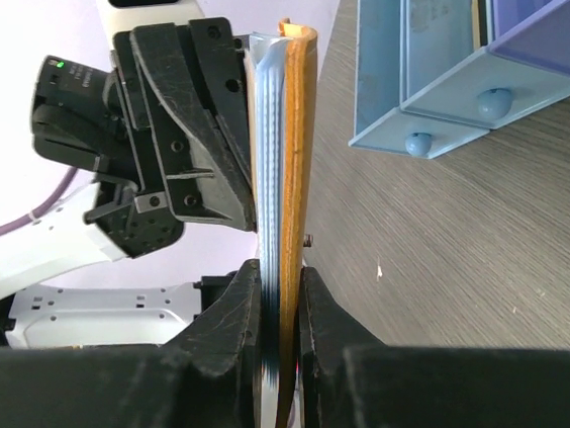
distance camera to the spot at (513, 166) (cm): 28.3
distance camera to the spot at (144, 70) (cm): 21.8
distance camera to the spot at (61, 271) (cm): 39.3
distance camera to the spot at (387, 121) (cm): 29.9
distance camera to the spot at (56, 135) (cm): 29.9
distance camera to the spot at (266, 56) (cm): 8.4
